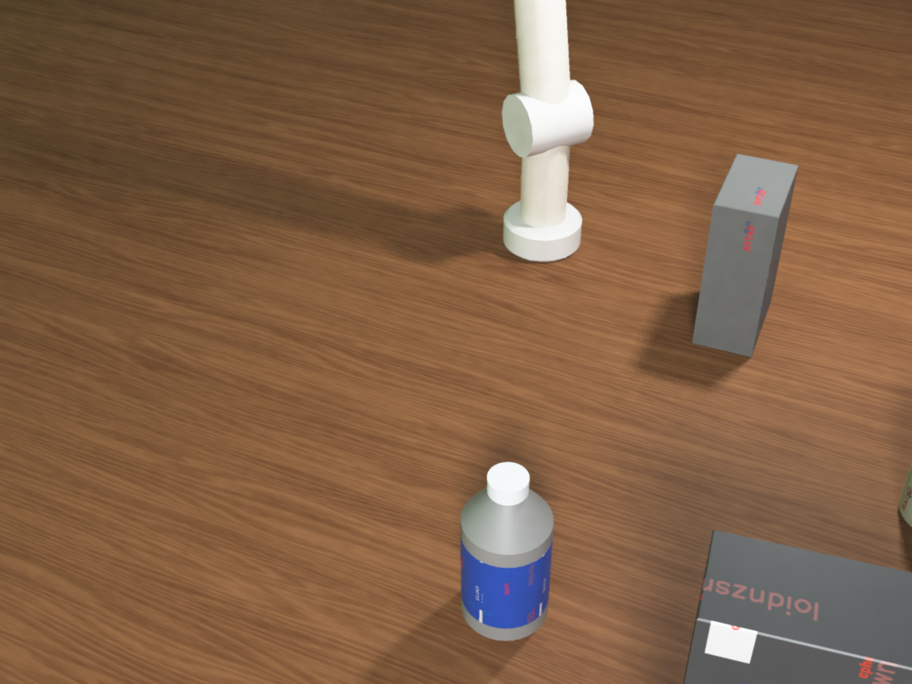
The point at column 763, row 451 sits 103.7cm from the camera.
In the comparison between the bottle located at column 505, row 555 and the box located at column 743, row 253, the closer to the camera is the bottle.
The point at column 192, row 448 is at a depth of 104.6cm.
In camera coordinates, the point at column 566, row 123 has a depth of 118.0cm.
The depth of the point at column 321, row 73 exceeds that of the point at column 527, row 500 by 81.7cm.
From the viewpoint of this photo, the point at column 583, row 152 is 145.9cm away.
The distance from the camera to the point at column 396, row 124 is 152.1cm.
